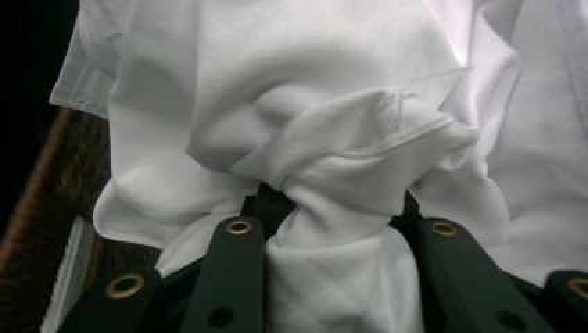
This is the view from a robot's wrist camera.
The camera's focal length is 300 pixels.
**Say the depth of the spot at column 79, row 228. Answer in centimeters.**
17 cm.

**How far is the spot at column 63, row 258 from me, looking through this camera (centimeters)?**
15 cm.

**How far from the camera would you say the spot at column 49, row 197 is (centimeters)?**
16 cm.

**Along the viewing direction, how far away is the spot at column 74, row 208 (centimeters)?**
17 cm.

